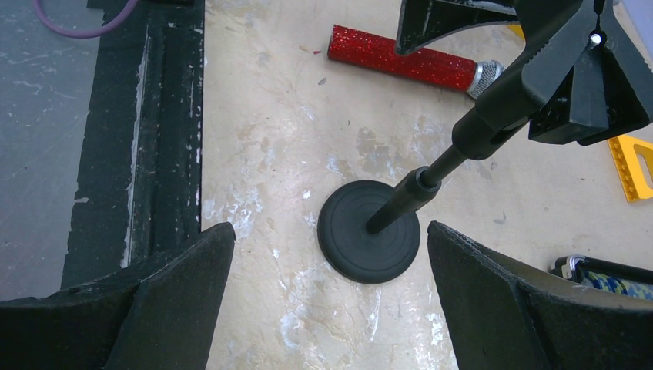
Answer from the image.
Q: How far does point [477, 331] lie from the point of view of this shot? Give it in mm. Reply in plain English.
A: The picture puts point [477, 331] at a depth of 98 millimeters.
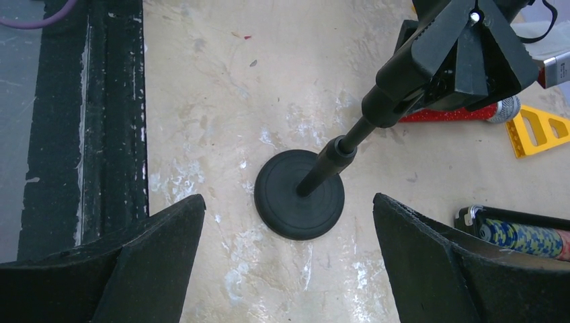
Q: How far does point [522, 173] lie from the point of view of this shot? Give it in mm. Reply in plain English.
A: The picture puts point [522, 173] at a depth of 445 millimeters.
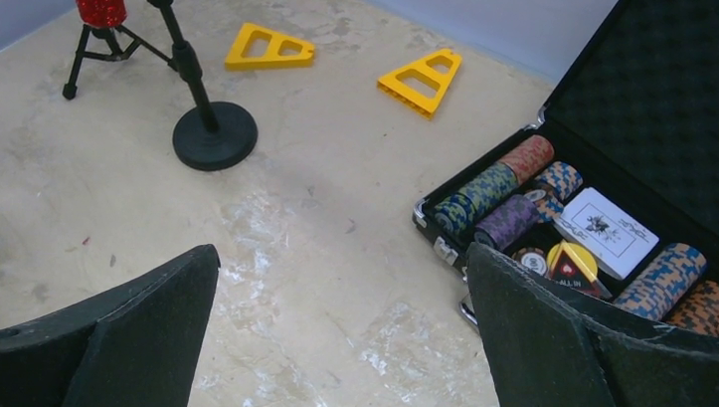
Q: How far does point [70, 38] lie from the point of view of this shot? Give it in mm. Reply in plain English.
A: The picture puts point [70, 38] at a depth of 667 millimeters.
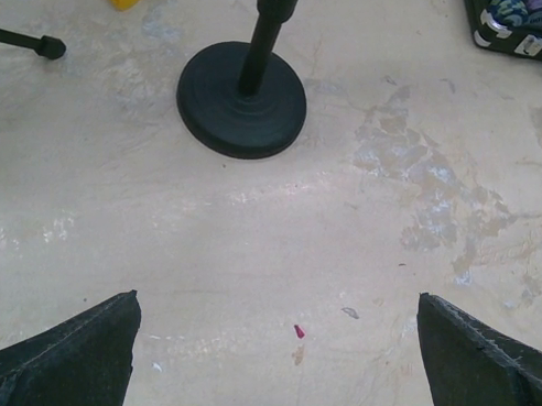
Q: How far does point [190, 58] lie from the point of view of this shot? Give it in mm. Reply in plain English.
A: The picture puts point [190, 58] at a depth of 419 millimeters.
